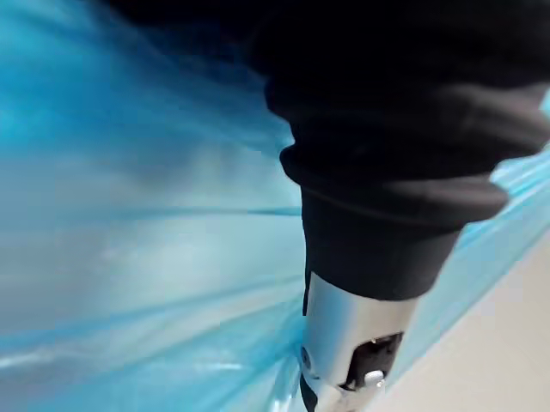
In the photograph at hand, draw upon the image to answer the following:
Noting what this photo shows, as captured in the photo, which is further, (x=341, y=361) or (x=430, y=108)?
(x=341, y=361)

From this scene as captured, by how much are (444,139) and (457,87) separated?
0.051ft

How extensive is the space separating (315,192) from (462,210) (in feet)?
0.15

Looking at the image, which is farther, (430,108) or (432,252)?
(432,252)

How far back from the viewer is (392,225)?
79 millimetres

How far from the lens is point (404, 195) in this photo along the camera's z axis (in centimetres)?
7.3

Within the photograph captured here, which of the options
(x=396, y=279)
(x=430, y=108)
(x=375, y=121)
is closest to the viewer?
(x=430, y=108)

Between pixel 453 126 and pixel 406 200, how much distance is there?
22 mm

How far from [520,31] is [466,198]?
0.05 m

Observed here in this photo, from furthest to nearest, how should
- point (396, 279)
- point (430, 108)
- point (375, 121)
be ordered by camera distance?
point (396, 279) → point (375, 121) → point (430, 108)

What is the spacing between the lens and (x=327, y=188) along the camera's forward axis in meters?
0.09

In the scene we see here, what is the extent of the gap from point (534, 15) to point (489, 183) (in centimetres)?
4.9

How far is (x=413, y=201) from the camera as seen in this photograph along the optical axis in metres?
0.07

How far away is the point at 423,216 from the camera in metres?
0.07

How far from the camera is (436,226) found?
79mm

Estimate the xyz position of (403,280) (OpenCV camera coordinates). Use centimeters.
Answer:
(6.3, 3.4, 13.3)

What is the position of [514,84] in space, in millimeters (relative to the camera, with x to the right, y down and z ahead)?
(80, -45, 88)

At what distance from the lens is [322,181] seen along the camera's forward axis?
0.09 metres

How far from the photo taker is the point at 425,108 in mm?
63

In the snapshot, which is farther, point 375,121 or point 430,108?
point 375,121

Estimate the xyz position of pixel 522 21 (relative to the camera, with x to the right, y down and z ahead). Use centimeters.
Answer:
(5.9, -4.7, 6.1)

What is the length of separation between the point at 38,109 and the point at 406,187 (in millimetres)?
223

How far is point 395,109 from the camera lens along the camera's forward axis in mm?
82
